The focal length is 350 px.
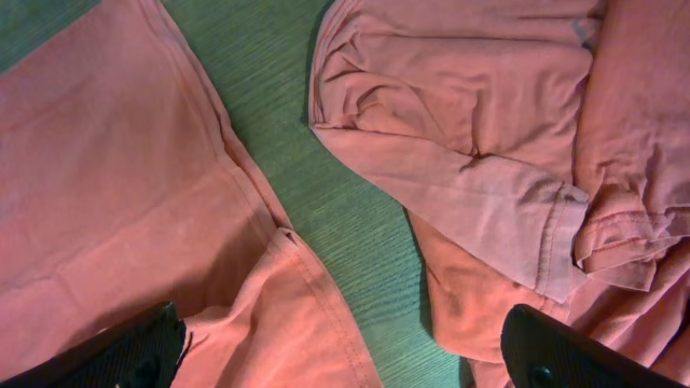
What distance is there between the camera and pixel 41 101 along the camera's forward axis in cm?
24.4

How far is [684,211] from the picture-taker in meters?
0.226

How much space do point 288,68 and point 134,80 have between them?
4.26 inches

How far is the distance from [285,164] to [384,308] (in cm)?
12.1

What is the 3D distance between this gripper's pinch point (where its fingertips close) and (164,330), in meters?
0.045

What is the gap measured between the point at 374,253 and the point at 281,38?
0.161 meters

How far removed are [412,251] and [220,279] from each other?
0.439ft

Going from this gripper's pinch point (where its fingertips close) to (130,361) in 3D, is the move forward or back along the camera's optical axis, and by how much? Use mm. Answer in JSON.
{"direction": "back", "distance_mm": 22}

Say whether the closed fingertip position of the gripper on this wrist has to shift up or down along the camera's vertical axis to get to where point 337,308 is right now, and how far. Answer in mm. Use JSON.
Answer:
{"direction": "down", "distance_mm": 43}

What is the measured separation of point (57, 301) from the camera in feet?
0.803

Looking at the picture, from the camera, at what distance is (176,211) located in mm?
242

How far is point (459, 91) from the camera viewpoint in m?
0.233

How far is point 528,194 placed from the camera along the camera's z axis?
0.229 m

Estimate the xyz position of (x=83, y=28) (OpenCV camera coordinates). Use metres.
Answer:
(-0.181, -0.115, 0.243)

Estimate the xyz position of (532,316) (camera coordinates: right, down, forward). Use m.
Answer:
(0.045, 0.029, 0.083)

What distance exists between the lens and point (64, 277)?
0.244m

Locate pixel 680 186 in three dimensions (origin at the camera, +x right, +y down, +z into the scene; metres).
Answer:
(0.220, -0.004, 0.225)

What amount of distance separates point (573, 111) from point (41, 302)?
0.391m

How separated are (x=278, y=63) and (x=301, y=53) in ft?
0.055

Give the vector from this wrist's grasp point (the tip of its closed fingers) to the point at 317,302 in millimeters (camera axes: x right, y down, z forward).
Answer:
(-16, 38, 139)

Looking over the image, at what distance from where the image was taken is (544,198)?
228 mm

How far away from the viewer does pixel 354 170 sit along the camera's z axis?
0.238 metres
